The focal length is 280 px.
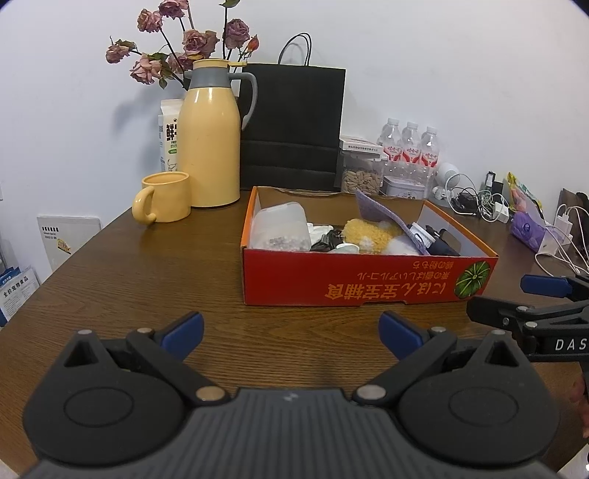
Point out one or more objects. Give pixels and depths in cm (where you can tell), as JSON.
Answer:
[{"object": "nut jar", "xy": [361, 177], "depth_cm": 65.1}, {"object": "yellow mug", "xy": [164, 197], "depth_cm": 45.1}, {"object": "clear plastic container", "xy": [282, 228]}, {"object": "yellow thermos", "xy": [210, 136], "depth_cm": 48.9}, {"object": "purple cloth", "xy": [383, 212], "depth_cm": 36.3}, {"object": "yellow fluffy ball", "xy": [368, 232], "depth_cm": 37.7}]

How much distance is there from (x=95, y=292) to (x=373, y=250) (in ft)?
1.245

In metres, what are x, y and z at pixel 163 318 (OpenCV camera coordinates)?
(-0.136, 0.077, 0.262)

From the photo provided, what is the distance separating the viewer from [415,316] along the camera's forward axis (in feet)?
0.959

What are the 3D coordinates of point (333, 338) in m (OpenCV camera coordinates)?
(0.041, 0.091, 0.258)

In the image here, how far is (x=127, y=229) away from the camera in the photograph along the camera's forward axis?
0.438m

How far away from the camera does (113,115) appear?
67.9 centimetres

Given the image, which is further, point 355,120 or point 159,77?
point 355,120

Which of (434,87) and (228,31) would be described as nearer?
(228,31)

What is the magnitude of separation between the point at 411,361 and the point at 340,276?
0.675ft

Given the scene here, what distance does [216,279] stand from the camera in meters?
0.333

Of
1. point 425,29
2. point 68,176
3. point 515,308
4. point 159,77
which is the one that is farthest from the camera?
point 68,176

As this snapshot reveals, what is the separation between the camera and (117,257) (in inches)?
14.02

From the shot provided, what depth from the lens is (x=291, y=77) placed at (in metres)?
0.566

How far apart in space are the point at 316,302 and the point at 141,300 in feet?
0.661

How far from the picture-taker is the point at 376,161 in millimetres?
620

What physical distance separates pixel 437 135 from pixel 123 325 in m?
0.885

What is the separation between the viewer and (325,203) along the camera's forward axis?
47.8 centimetres
